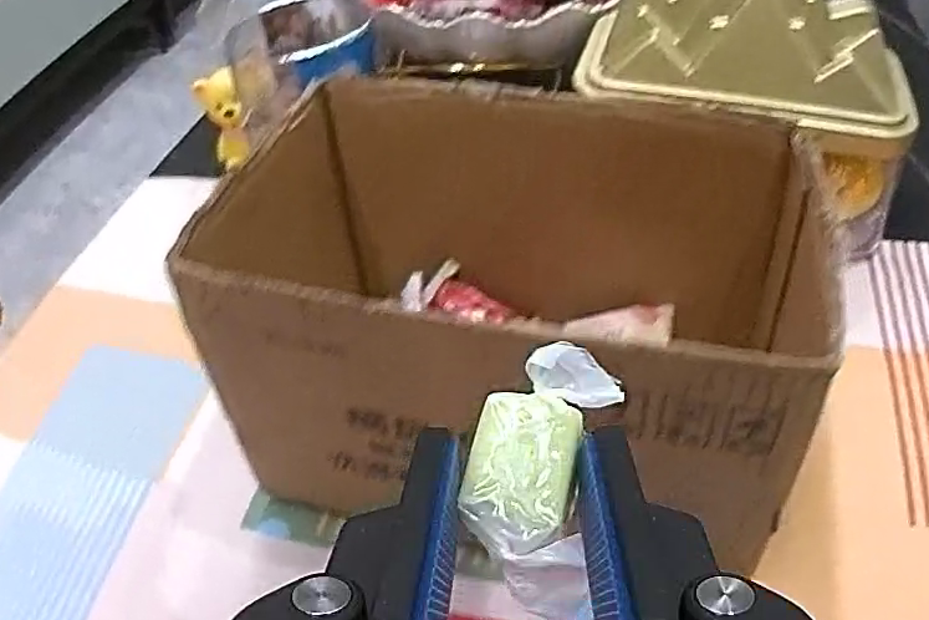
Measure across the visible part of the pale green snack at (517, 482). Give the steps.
True span: about 2.6 cm
Opposite edges: (506, 552), (532, 394)
Span in pixels = sqrt((532 - 506)^2 + (552 - 394)^2) = 160 px
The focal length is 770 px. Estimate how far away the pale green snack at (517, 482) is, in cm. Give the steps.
Distance = focal length * true span / span in pixels = 770 * 2.6 / 160 = 12.5 cm
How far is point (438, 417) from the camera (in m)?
0.256
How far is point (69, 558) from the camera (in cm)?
31.5
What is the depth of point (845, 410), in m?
0.369
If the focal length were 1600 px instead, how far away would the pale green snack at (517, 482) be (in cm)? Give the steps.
Distance = focal length * true span / span in pixels = 1600 * 2.6 / 160 = 26.0 cm
